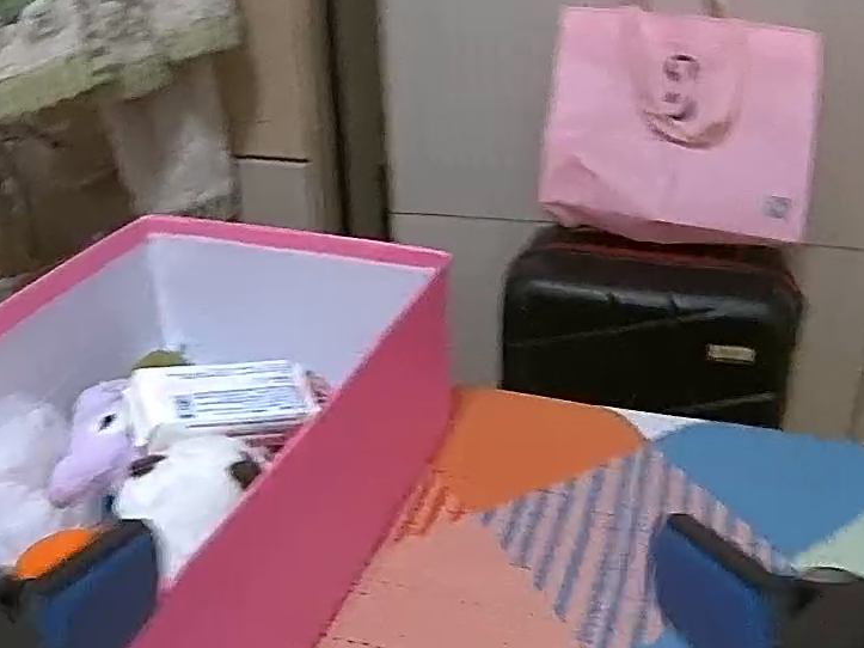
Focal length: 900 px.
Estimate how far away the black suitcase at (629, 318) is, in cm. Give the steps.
True span ≈ 34.4 cm
Opposite edges: (503, 302), (794, 341)
Span in the image = √((794 - 503)² + (341 - 302)²) = 294 px
Distance = focal length · true span / span in the image = 900 · 34.4 / 294 = 105.3 cm
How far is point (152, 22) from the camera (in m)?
1.173
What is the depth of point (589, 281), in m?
1.014
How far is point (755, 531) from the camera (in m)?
0.429
